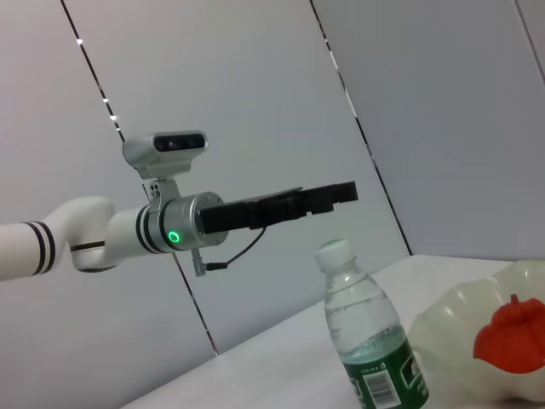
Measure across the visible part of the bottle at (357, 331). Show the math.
Actual size ≈ 6.0 cm
Edge pixels: (333, 341), (398, 315)
Size in pixels = √((398 - 333)² + (341 - 315)²) = 70 px
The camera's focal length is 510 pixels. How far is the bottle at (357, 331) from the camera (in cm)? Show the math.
Depth = focal length · actual size / size in pixels = 510 · 6.0 / 70 = 43.7 cm
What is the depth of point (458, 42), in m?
0.688
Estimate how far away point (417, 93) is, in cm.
80.2
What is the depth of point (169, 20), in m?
0.903
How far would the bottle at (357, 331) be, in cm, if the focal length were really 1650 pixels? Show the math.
Depth = focal length · actual size / size in pixels = 1650 · 6.0 / 70 = 141.4 cm
